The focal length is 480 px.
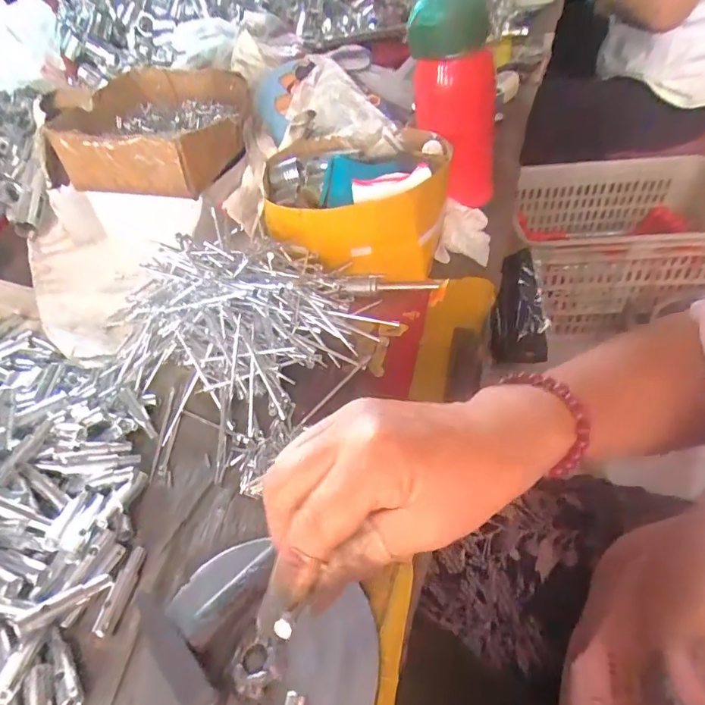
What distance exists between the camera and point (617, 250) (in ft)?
3.317

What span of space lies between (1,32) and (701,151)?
63.60 inches

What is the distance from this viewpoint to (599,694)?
306 millimetres

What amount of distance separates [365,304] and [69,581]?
310 mm

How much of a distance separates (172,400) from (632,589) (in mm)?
379

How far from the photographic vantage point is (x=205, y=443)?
37.2 centimetres

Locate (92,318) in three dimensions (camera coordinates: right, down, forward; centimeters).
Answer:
(-27.6, -3.6, 51.0)

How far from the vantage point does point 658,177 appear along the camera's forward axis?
1249 millimetres

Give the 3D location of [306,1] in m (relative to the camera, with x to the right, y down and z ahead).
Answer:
(-0.077, -0.590, 0.806)

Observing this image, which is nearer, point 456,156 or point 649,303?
point 456,156

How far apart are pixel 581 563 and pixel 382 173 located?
1.280 feet

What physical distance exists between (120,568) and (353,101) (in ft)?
1.507

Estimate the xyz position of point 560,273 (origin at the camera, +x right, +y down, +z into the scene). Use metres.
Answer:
(0.448, -0.171, 1.032)

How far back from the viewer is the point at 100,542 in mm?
305

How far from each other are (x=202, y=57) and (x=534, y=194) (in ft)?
3.097

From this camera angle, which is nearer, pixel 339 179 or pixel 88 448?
pixel 88 448

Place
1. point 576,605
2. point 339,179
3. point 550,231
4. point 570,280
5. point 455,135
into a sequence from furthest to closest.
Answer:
point 550,231 > point 570,280 > point 455,135 > point 339,179 > point 576,605

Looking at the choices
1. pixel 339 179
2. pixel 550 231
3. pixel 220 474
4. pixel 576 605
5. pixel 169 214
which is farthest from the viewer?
pixel 550 231

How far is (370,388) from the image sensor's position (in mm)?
386

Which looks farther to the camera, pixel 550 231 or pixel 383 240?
pixel 550 231

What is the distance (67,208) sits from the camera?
0.553 m

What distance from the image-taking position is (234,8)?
74.3cm

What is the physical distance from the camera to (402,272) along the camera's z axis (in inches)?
18.00
